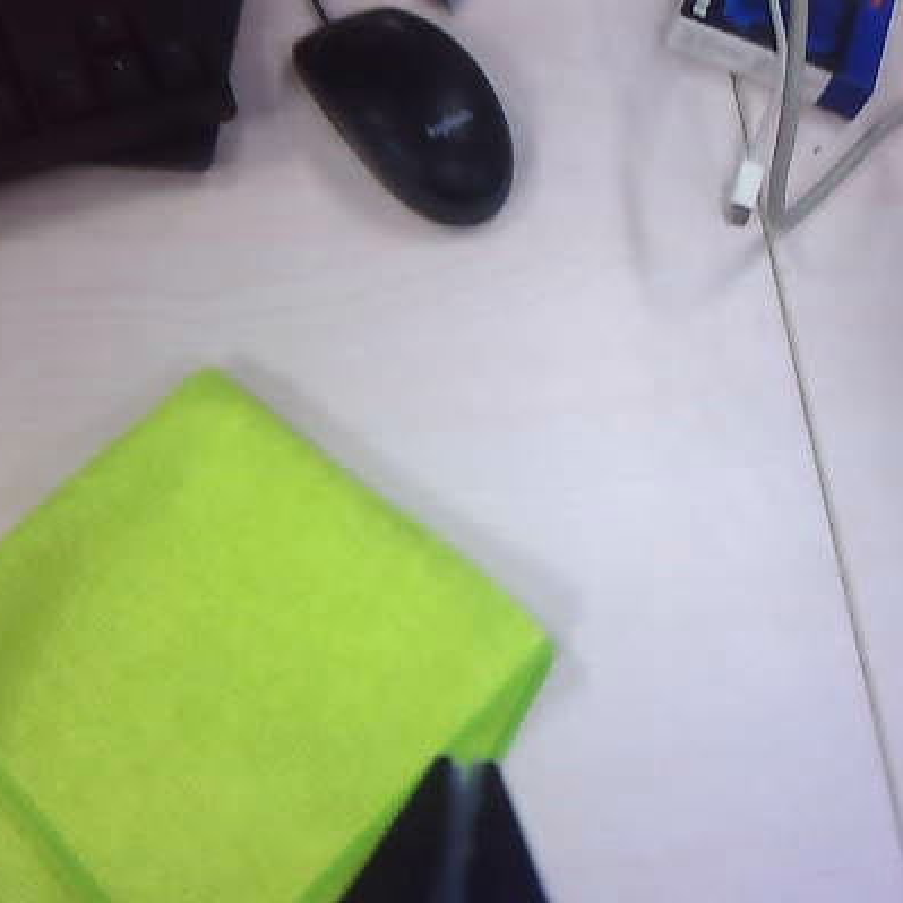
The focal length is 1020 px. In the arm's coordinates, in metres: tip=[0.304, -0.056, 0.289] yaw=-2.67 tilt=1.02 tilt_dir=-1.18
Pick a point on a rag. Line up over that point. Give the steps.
Rag: at (195, 666)
Going straight down, the gripper lands at: (405, 884)
Offset right in the image ≈ -0.070 m
Offset up in the image ≈ 0.058 m
Image right, in the arm's axes = (cos(yaw), sin(yaw)) = (cos(-2.67), sin(-2.67)) = (-0.891, -0.454)
Image up, in the arm's axes = (-sin(yaw), cos(yaw)) = (0.454, -0.891)
Move = offset right * image right + offset up * image up = -0.070 * (-0.891, -0.454) + 0.058 * (0.454, -0.891) = (0.089, -0.020) m
New position = tip + move = (0.304, -0.056) + (0.089, -0.020) = (0.393, -0.076) m
Distance to move = sqrt(0.089^2 + (-0.020)^2) = 0.091 m
Lined up before the move (within 0.02 m)? 0.091 >= 0.02, so no
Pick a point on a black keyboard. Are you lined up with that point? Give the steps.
Black keyboard: at (14, 1)
Going straight down, the gripper lands at: (405, 884)
Offset right in the image ≈ -0.169 m
Offset up in the image ≈ 0.278 m
Image right, in the arm's axes = (cos(yaw), sin(yaw)) = (cos(-2.67), sin(-2.67)) = (-0.891, -0.454)
Image up, in the arm's axes = (-sin(yaw), cos(yaw)) = (0.454, -0.891)
Move = offset right * image right + offset up * image up = -0.169 * (-0.891, -0.454) + 0.278 * (0.454, -0.891) = (0.277, -0.171) m
New position = tip + move = (0.304, -0.056) + (0.277, -0.171) = (0.581, -0.227) m
Distance to move = sqrt(0.277^2 + (-0.171)^2) = 0.326 m
Lined up (within 0.02 m)? 0.326 >= 0.02, so no
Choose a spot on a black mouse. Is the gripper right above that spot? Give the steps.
Black mouse: at (406, 114)
Going straight down, the gripper lands at: (405, 884)
Offset right in the image ≈ -0.027 m
Offset up in the image ≈ 0.264 m
Image right, in the arm's axes = (cos(yaw), sin(yaw)) = (cos(-2.67), sin(-2.67)) = (-0.891, -0.454)
Image up, in the arm's axes = (-sin(yaw), cos(yaw)) = (0.454, -0.891)
Move = offset right * image right + offset up * image up = -0.027 * (-0.891, -0.454) + 0.264 * (0.454, -0.891) = (0.144, -0.223) m
New position = tip + move = (0.304, -0.056) + (0.144, -0.223) = (0.448, -0.279) m
Distance to move = sqrt(0.144^2 + (-0.223)^2) = 0.265 m
Lined up (within 0.02 m)? 0.265 >= 0.02, so no
